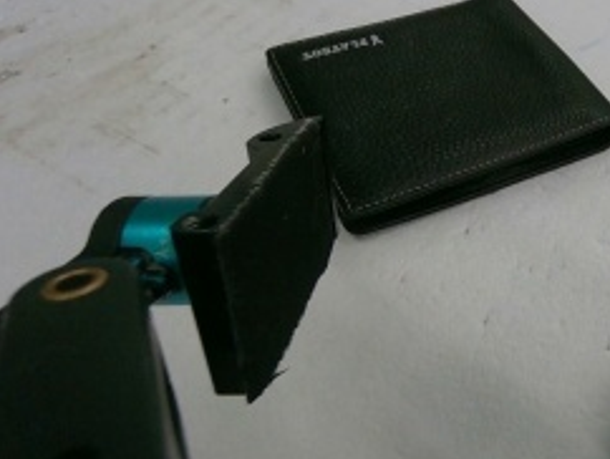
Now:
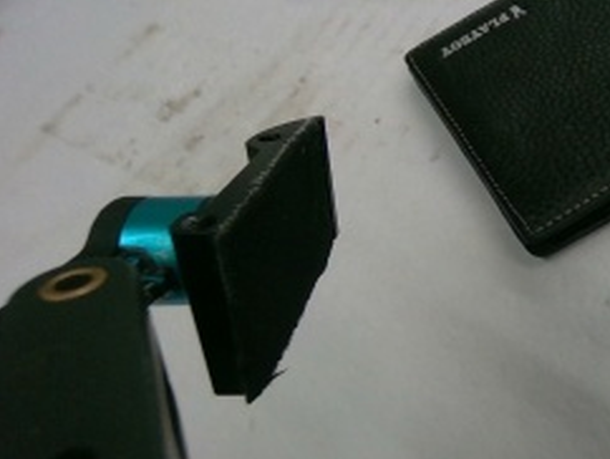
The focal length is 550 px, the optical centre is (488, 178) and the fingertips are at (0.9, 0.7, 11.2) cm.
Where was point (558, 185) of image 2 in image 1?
[381, 178]
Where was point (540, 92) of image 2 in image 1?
[382, 105]
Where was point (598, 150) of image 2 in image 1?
[419, 158]
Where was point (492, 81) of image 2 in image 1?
[343, 89]
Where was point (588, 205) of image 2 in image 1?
[403, 197]
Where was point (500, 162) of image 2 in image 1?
[337, 152]
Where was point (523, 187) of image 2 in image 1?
[352, 175]
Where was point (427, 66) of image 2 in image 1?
[286, 64]
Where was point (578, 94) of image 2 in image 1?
[412, 114]
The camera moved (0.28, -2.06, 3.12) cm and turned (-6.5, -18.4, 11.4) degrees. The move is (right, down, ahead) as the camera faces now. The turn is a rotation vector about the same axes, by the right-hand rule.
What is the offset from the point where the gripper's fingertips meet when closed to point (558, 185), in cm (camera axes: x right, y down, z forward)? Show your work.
In image 1: (381, 178)
Lens distortion: small
Corrected for the turn = (381, 178) rotated by (6.5, 18.4, -11.4) degrees = (554, 119)
Parallax in y = 119 - 185 = -66 px
Pixels from centre = 119 - 178 = -59 px
Depth = (focal length × move down - pixels from centre × move ahead) / parallax = (550 × (-2.06) - (-59) × 3.12) / (-66) = (-1133 - (-184.08)) / (-66) = -948.92 / (-66) = 14.4 cm
Right of the camera = (x - centre x) × depth / focal length = (558 - 488) × 14.4 / 550 = 1.8 cm
Down from the camera = (y - centre y) × depth / focal length = (185 - 178) × 14.4 / 550 = 0.2 cm
Offset = (right, down, depth) - fingertips = (1.8, 0.2, 14.4) - (0.9, 0.7, 11.2) = (0.9, -0.5, 3.2) cm
Between the fingers? no
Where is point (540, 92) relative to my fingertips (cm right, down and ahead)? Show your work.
In image 1: (382, 105)
Lens distortion: small
Corrected for the turn = (382, 105) rotated by (6.5, 18.4, -11.4) degrees = (540, 47)
Parallax in y = 47 - 92 = -45 px
Pixels from centre = 47 - 178 = -131 px
Depth = (focal length × move down - pixels from centre × move ahead) / parallax = (550 × (-2.06) - (-131) × 3.12) / (-45) = (-1133 - (-408.72)) / (-45) = -724.28 / (-45) = 16.1 cm
Right of the camera = (x - centre x) × depth / focal length = (540 - 488) × 16.1 / 550 = 1.5 cm
Down from the camera = (y - centre y) × depth / focal length = (92 - 178) × 16.1 / 550 = -2.5 cm
Offset = (right, down, depth) - fingertips = (1.5, -2.5, 16.1) - (0.9, 0.7, 11.2) = (0.6, -3.2, 4.9) cm
Between the fingers? no
